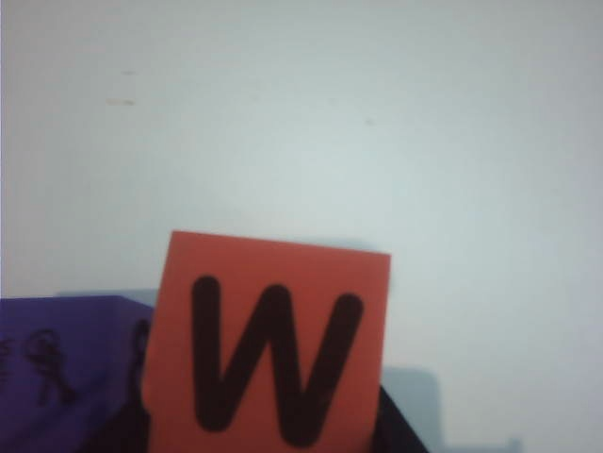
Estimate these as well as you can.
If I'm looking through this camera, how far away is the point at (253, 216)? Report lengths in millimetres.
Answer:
205 mm
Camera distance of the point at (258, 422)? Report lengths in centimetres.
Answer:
8.5 cm
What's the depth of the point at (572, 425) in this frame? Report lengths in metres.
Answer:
0.176 m
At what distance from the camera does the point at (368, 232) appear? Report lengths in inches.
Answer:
7.9 in
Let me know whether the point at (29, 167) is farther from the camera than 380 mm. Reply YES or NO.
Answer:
NO
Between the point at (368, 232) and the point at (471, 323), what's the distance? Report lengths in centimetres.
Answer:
6.0 cm
